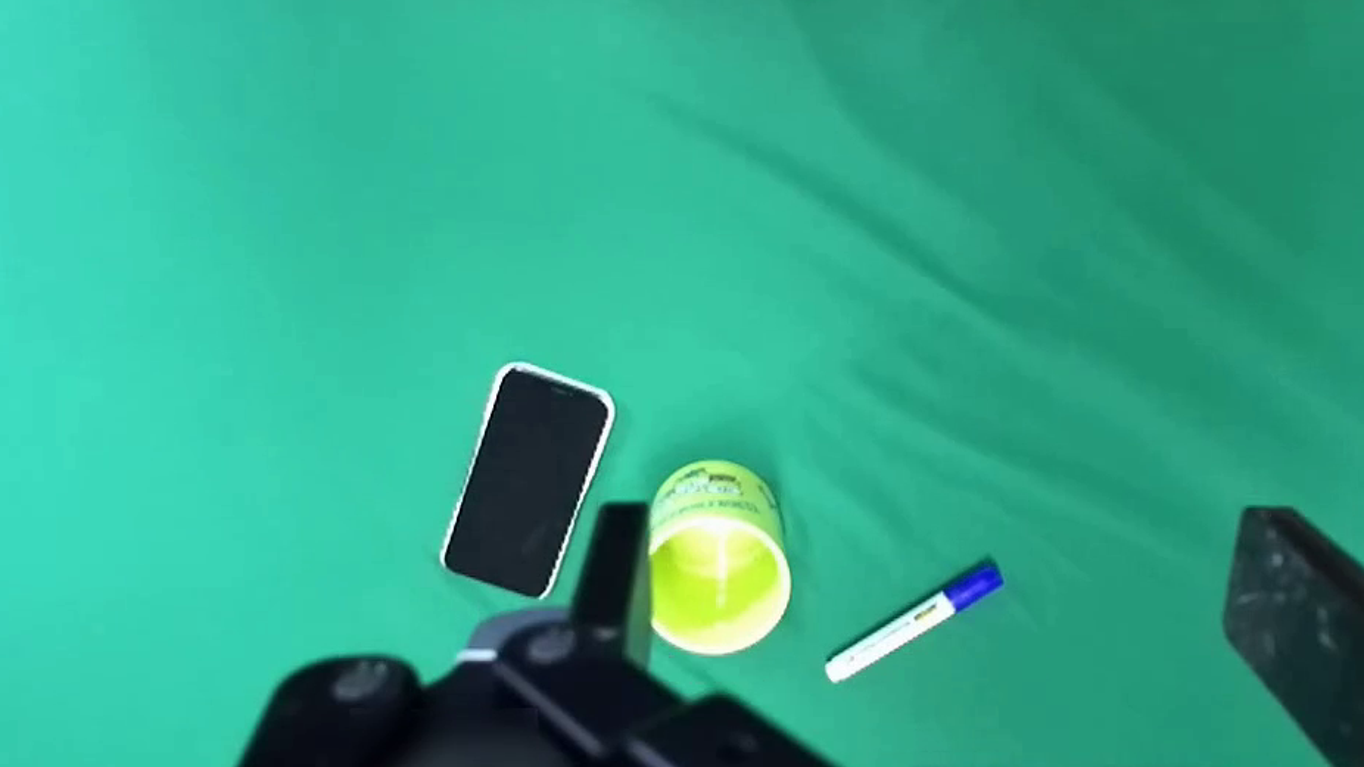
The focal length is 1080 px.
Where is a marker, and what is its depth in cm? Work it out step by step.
Pixel: (978, 582)
Edge pixels: (828, 677), (997, 570)
Span in the image = √((997 - 828)² + (677 - 570)²) = 200 px
Real span ≈ 13.5 cm
Depth = focal length × real span / span in the image = 1080 × 13.5 / 200 = 72.9 cm
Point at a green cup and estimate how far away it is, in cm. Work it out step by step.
Pixel: (722, 493)
Edge pixels: (720, 461), (720, 654)
Span in the image = 654 - 461 = 193 px
Real span ≈ 11.7 cm
Depth = focal length × real span / span in the image = 1080 × 11.7 / 193 = 65.5 cm
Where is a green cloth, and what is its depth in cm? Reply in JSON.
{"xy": [1083, 231], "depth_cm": 65.1}
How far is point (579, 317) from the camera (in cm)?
65.8
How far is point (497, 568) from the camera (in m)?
0.706
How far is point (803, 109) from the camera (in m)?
0.625
